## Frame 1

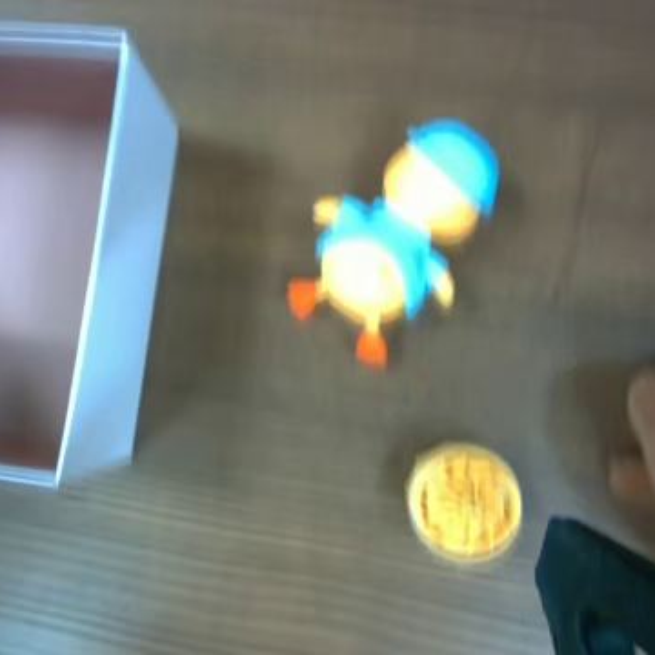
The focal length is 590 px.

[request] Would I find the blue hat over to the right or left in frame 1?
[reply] Right.
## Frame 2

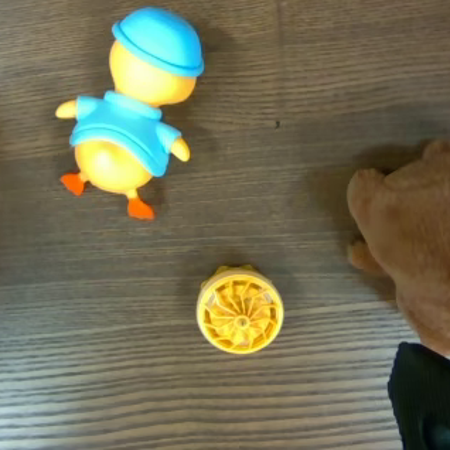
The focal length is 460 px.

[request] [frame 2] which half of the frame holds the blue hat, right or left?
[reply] Left.
